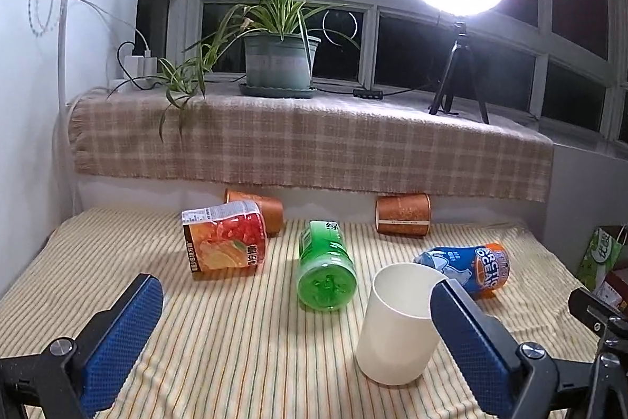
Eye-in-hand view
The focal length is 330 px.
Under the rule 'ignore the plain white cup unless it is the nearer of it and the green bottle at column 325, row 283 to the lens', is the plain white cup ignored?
no

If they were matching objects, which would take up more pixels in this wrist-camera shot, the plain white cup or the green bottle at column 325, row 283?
the plain white cup

